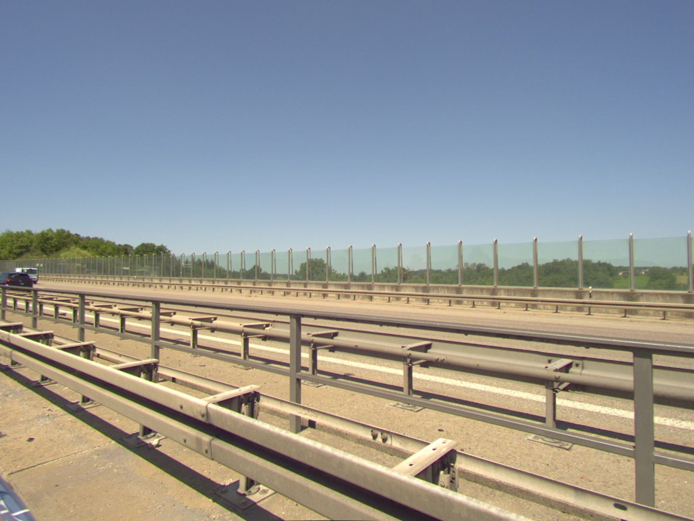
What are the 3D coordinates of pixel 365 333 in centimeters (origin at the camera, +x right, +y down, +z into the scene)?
(48, 189, 1159)

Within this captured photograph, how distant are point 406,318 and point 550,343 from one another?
6.83m

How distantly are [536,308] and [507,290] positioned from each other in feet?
5.27

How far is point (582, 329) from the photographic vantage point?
1423cm

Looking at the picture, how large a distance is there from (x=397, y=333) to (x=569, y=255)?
13.6m

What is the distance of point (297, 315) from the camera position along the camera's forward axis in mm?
17481

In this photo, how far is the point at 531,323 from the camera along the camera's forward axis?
52.9 ft

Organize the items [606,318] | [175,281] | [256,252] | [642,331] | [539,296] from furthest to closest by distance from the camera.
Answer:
[175,281], [256,252], [539,296], [606,318], [642,331]

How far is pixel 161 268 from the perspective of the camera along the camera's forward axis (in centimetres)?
4572

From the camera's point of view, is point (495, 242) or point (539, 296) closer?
point (539, 296)

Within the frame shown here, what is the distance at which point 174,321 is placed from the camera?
23.4 feet

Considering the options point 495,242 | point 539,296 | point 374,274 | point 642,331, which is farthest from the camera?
point 374,274

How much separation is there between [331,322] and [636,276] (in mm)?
14101

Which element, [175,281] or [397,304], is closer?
[397,304]

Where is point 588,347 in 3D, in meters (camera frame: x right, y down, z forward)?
(5.48, 1.91, 10.08)

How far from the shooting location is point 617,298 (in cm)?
1982

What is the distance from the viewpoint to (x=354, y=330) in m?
12.4

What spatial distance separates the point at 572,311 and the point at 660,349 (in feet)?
37.1

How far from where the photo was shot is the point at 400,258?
27.1 m

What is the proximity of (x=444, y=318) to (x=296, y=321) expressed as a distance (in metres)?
6.50

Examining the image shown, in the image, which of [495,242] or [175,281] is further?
[175,281]

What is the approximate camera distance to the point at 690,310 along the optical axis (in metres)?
17.4

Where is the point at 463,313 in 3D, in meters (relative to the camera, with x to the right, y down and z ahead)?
(5.69, 2.51, 21.46)
